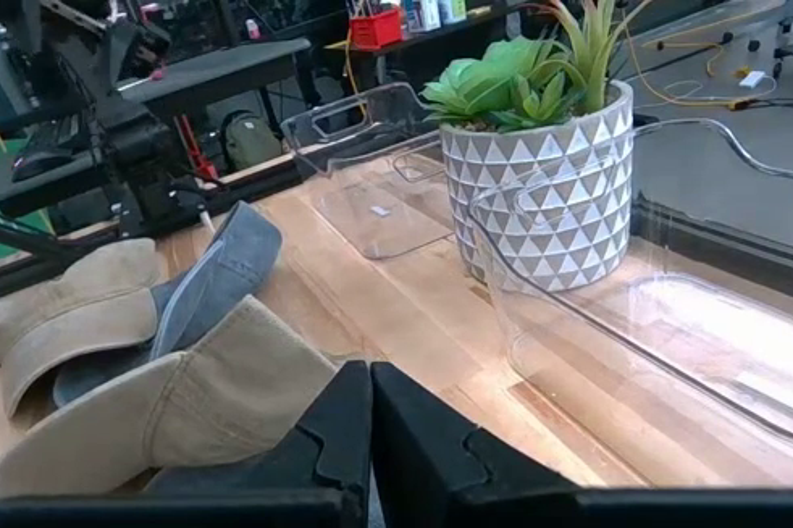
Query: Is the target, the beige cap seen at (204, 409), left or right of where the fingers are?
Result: Left.
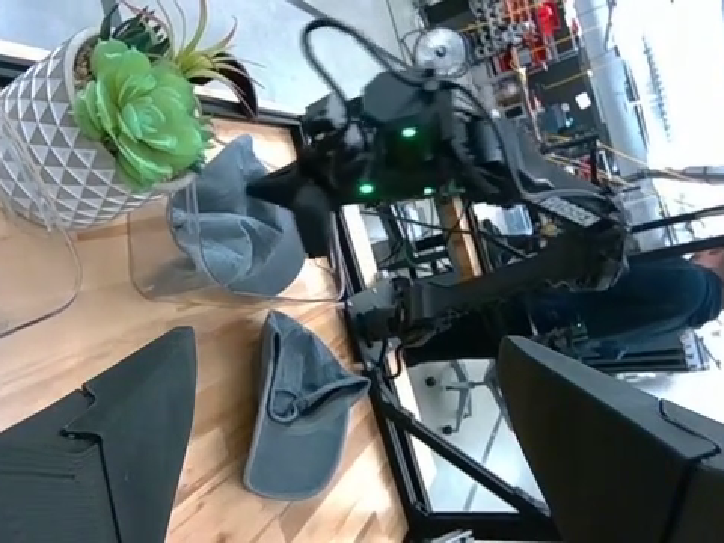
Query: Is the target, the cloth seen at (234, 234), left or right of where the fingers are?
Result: Left.
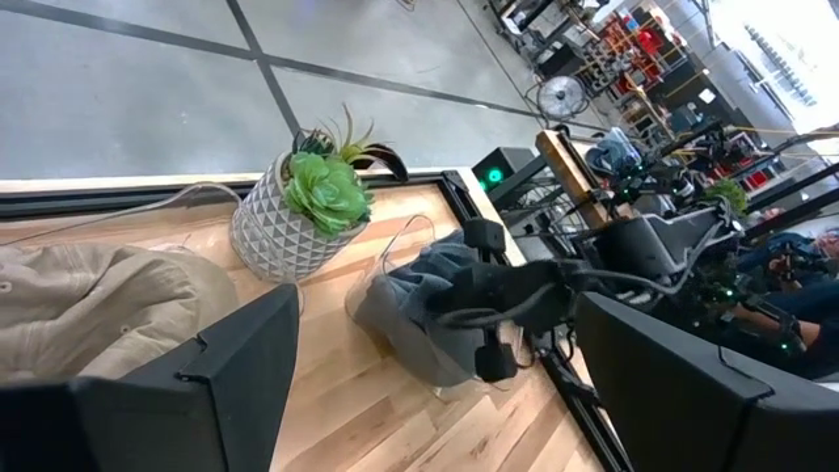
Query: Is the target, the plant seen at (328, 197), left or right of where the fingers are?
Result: Left.
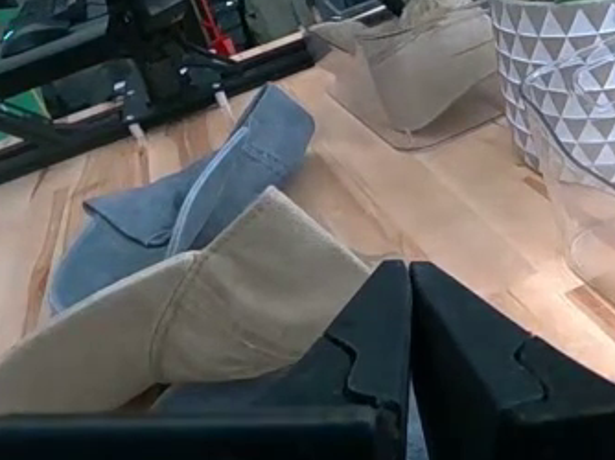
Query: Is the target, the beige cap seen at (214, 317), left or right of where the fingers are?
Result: Left.
